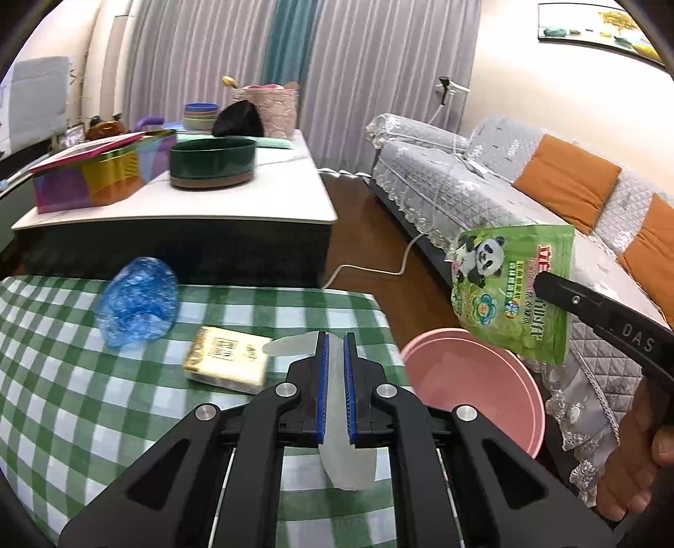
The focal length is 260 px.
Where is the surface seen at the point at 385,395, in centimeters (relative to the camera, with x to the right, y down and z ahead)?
(1.5, 3.8, 7.5)

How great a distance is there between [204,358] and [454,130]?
8.143 ft

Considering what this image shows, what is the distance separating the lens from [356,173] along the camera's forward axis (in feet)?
7.076

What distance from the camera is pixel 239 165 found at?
0.326 meters

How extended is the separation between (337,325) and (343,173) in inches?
80.77

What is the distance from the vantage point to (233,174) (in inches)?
12.82

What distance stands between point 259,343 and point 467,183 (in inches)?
33.55

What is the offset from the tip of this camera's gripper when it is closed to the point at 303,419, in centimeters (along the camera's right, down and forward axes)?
(-1.0, 0.9, -6.1)

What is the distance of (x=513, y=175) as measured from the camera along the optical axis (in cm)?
117.5

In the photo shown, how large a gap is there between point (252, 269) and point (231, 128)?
0.479m

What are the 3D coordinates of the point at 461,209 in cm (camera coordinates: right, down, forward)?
(42.0, -22.3, 79.1)

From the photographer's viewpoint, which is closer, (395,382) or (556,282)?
(556,282)

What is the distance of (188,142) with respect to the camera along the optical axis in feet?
1.116

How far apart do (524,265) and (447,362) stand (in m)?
0.284

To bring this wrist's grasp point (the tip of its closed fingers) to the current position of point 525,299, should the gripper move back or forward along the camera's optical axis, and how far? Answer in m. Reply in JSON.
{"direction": "forward", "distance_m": 0.022}

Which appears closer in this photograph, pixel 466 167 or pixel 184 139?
pixel 184 139

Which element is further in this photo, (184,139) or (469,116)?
(469,116)

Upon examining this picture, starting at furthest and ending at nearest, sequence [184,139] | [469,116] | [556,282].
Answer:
1. [469,116]
2. [184,139]
3. [556,282]

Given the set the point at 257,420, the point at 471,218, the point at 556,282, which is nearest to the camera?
the point at 257,420

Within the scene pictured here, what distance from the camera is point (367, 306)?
336 millimetres

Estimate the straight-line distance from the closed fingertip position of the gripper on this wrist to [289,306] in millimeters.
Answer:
186

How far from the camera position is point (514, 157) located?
45.92 inches

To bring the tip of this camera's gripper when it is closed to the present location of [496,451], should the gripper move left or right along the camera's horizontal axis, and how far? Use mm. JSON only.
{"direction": "right", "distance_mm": 45}

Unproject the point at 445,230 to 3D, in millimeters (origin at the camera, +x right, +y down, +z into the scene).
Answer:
(395, -161, 876)

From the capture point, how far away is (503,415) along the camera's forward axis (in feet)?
1.058

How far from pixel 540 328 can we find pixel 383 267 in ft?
2.841

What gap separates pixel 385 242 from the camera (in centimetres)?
117.8
